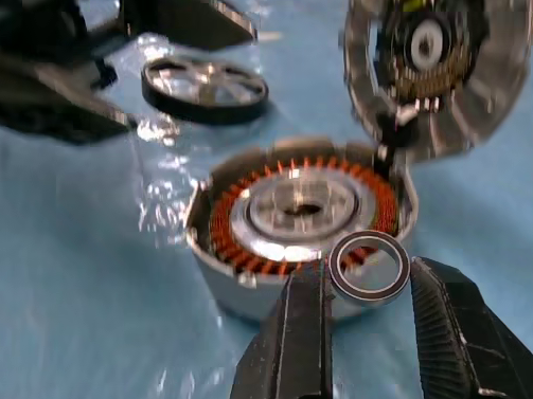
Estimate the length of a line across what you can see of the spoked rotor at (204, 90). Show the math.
Actual size ≈ 8.2 cm
Opposite edges: (141, 81), (267, 100)
Size in pixels = √((267 - 141)² + (100 - 81)²) = 127 px
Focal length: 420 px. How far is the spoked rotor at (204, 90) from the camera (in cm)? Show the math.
Distance from the camera = focal length · actual size / size in pixels = 420 · 8.2 / 127 = 27.1 cm
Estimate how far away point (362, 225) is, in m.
0.164
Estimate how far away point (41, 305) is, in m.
0.190
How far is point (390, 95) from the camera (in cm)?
17.7
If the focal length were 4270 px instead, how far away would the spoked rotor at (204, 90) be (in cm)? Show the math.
Distance from the camera = focal length · actual size / size in pixels = 4270 · 8.2 / 127 = 275.7 cm
